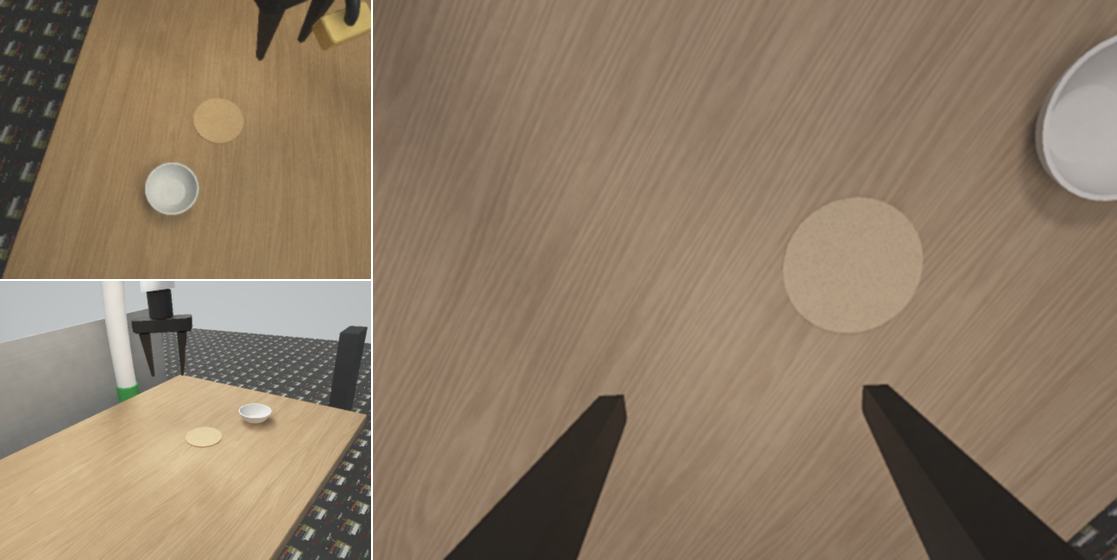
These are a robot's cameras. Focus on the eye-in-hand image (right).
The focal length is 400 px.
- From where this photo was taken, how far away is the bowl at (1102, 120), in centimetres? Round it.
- 27 centimetres
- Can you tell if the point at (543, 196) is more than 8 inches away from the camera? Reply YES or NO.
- YES
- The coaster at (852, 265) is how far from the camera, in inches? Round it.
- 12 inches
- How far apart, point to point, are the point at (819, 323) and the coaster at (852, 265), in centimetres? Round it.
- 5 centimetres
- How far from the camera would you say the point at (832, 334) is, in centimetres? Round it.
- 31 centimetres
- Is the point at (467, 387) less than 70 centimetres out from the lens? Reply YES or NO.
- YES
